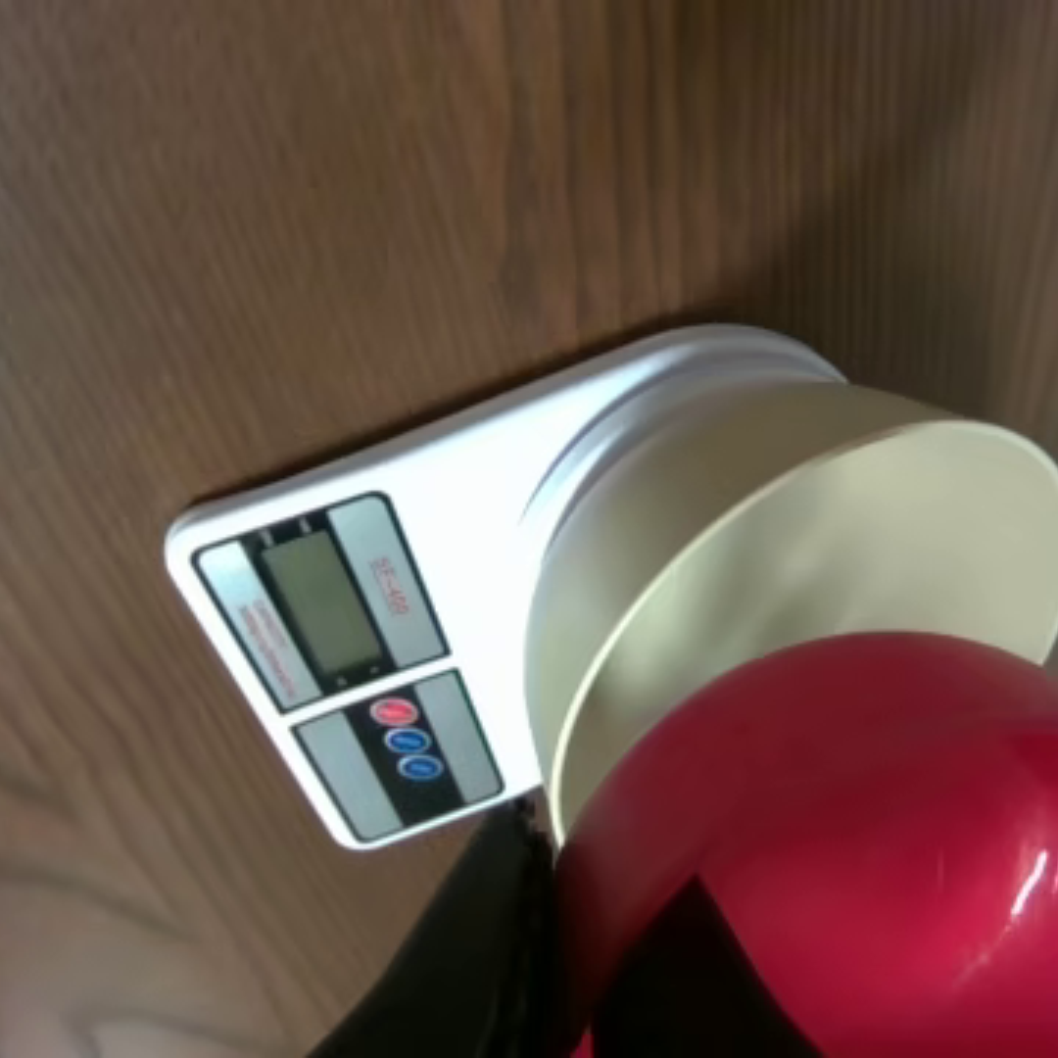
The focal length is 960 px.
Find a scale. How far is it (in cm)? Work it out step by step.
Position in the image: (430, 589)
Edges: (257, 714), (1009, 435)
Apparent size = √((1009 − 257)² + (714 − 435)²) = 802 px
Physical size ≈ 22.7 cm
Depth = focal length × physical size ÷ apparent size = 960 × 22.7 ÷ 802 = 27.2 cm
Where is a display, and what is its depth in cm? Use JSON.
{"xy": [312, 577], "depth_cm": 27.0}
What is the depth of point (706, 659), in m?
0.328
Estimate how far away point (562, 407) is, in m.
0.271
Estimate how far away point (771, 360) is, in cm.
28.8
